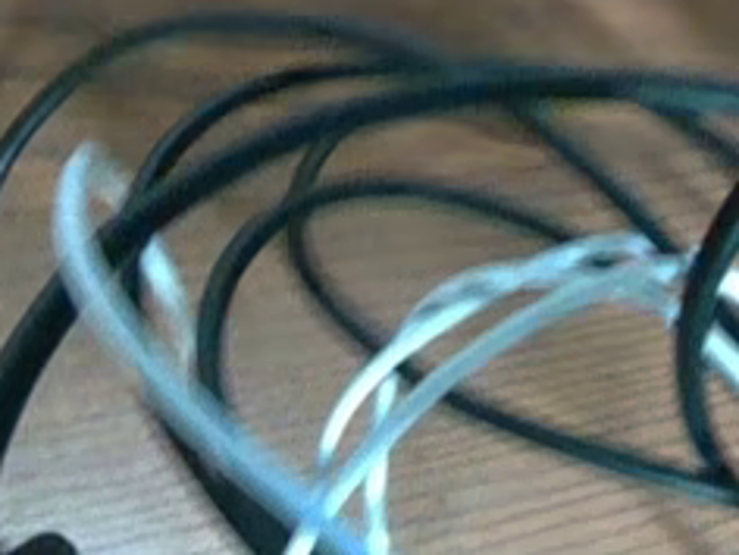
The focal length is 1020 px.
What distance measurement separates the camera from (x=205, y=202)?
246mm

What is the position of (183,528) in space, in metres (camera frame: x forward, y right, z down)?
(0.244, -0.042, 0.057)

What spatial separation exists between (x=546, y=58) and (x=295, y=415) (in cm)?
11.8

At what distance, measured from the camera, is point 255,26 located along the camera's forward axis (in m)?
0.254

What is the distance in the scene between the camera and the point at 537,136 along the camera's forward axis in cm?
27.5

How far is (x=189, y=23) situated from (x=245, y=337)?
7.6cm

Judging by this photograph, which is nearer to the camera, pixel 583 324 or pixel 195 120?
pixel 195 120

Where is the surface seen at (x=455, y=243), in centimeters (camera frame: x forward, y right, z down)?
(26.7, 2.3, -0.9)

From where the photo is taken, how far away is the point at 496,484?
267mm

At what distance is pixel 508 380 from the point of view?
27.0cm

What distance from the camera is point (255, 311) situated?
251 millimetres

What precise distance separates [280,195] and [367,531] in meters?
0.085

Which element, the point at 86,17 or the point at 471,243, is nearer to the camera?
the point at 86,17

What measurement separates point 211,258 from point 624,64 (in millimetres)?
130

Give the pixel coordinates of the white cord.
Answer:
[427, 330]

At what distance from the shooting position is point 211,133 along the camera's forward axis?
9.83 inches

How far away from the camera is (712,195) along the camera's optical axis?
0.292 metres

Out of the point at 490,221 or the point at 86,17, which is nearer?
the point at 86,17

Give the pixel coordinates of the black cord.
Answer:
(283, 86)
